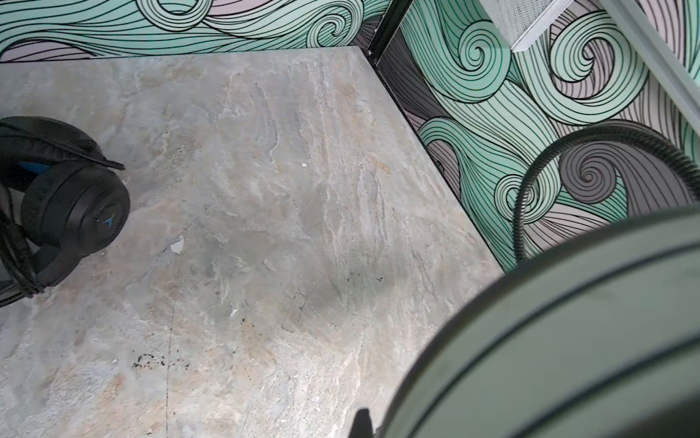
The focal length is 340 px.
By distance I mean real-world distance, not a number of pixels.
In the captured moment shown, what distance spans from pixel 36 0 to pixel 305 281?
493 millimetres

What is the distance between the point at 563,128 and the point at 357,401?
59.3 cm

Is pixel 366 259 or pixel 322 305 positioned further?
pixel 366 259

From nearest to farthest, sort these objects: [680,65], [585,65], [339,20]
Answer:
1. [680,65]
2. [585,65]
3. [339,20]

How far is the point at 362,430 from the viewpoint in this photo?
0.088 metres

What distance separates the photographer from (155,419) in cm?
39.1

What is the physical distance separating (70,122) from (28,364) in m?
0.296

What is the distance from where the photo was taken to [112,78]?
55.3 cm

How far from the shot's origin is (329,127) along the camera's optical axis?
69.8 centimetres

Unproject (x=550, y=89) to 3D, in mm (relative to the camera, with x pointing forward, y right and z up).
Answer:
(627, 386, 232)

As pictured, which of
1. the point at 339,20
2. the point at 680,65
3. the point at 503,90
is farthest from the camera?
the point at 339,20

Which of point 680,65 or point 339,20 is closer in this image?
point 680,65

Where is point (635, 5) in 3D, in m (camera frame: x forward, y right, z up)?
(0.493, 0.438, 0.305)

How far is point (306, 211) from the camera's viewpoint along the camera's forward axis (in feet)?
1.936

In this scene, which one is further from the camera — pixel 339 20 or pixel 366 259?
pixel 339 20

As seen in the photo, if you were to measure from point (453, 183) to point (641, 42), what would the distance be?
1.451ft

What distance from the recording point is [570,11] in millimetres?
568

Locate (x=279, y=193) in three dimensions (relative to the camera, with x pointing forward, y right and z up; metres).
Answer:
(0.585, -0.115, 0.039)

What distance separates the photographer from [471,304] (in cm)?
6.8

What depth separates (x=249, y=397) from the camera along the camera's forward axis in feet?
1.429

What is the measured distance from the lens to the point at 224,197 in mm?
542

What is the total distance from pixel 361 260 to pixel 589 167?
0.464 meters

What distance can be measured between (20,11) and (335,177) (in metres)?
0.466
